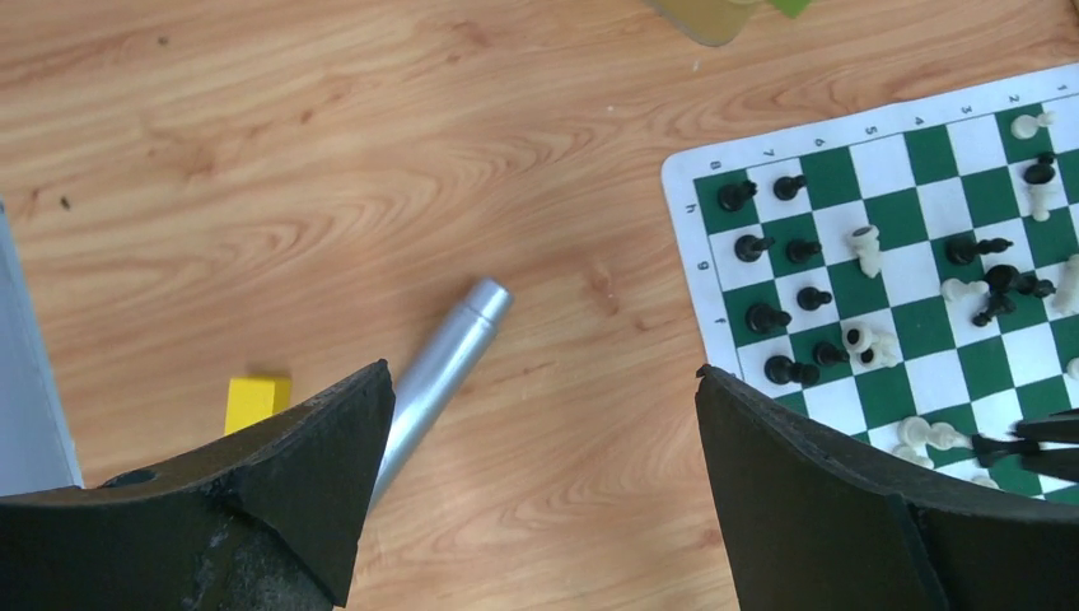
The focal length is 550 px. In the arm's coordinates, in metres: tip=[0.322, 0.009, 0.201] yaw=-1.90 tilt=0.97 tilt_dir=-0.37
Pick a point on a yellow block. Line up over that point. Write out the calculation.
Yellow block: at (256, 393)
Where the gripper would land: (525, 361)
Error right in the image ≈ -0.147 m
Error up in the image ≈ -0.018 m
Image right, in the arm's axes = (cos(yaw), sin(yaw)) = (cos(-1.90), sin(-1.90)) = (-0.323, -0.946)
Image up, in the arm's axes = (-sin(yaw), cos(yaw)) = (0.946, -0.323)
Move = error right × image right + error up × image up = -0.147 × (-0.323, -0.946) + (-0.018) × (0.946, -0.323) = (0.030, 0.145) m
Target = tip + move = (0.322, 0.009) + (0.030, 0.145) = (0.352, 0.154) m
Length of the move = √(0.030² + 0.145²) = 0.148 m
Lined up to begin with (within 0.02 m)? 0.148 ≥ 0.02, so no
